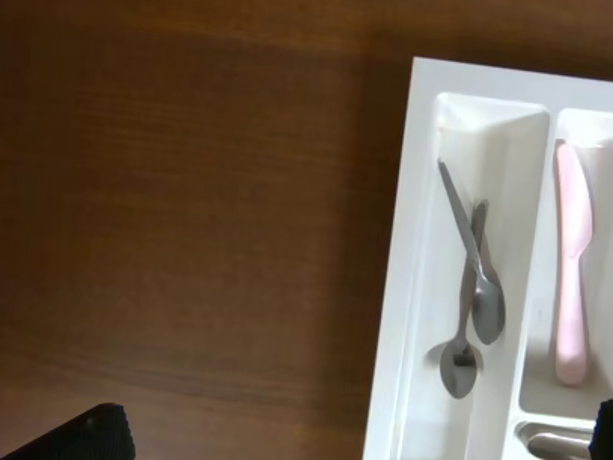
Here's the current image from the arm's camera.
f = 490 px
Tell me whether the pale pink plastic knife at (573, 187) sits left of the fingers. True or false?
False
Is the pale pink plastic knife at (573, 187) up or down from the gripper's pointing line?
In the gripper's frame, the vertical direction toward the pale pink plastic knife at (573, 187) is down.
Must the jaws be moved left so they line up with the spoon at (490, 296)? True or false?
False
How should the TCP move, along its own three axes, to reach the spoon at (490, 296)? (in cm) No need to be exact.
The hand-frame displacement from the fingertips to the spoon at (490, 296) is 9 cm right, 11 cm down and 23 cm forward.
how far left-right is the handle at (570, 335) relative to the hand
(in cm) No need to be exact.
Measured sideways from the fingers, the position of the handle at (570, 335) is 15 cm right.
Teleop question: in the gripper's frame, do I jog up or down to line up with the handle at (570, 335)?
For pointing at the handle at (570, 335), the required vertical shift in the gripper frame is down.
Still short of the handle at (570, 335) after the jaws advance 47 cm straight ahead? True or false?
False
